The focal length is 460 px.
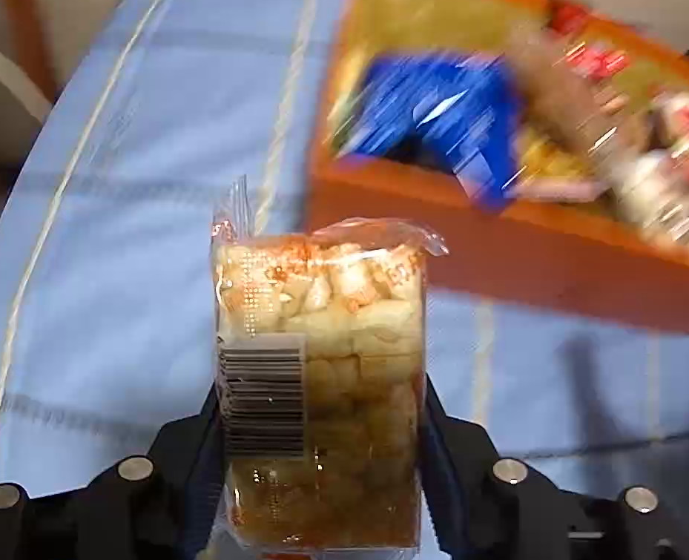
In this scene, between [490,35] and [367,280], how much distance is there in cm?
32.1

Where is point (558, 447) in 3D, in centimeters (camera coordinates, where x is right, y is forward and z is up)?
(15.7, 29.1, -12.2)

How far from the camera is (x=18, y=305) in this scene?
268mm

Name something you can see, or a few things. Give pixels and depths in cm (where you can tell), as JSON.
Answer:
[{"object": "clear-wrapped puffed rice cake", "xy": [320, 369]}, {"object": "blue checked cloth", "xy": [150, 199], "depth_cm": 30.8}]

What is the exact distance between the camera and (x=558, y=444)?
0.292m

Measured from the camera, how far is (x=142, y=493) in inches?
2.73

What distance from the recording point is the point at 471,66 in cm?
21.8

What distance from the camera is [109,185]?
307 millimetres

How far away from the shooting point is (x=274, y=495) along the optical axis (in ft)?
0.327

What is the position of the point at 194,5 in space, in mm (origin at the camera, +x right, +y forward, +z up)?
(-147, 379, 275)

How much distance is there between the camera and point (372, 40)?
34.7 cm

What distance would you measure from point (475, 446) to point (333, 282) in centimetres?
4.7

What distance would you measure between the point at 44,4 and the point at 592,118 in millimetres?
655

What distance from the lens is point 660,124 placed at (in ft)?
0.787

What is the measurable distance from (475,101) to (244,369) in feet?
0.579

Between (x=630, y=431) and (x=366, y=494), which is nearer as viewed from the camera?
(x=366, y=494)

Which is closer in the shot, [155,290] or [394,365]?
[394,365]

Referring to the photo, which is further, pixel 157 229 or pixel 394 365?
pixel 157 229
